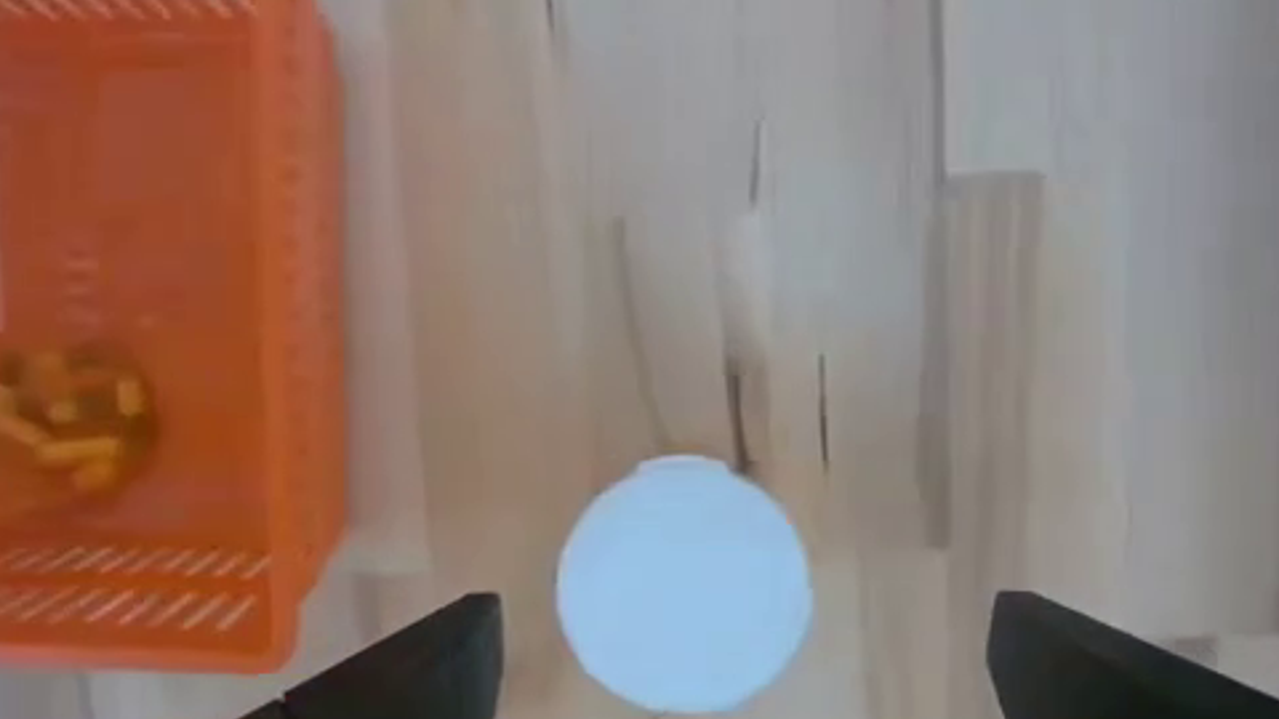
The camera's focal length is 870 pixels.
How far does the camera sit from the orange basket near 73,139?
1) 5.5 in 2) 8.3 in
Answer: 2
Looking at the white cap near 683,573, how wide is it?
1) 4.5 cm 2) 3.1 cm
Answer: 1
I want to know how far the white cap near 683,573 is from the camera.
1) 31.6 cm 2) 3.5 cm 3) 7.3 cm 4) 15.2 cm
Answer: 4
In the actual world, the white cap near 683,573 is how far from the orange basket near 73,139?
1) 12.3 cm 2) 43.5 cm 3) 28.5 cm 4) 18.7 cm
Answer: 4
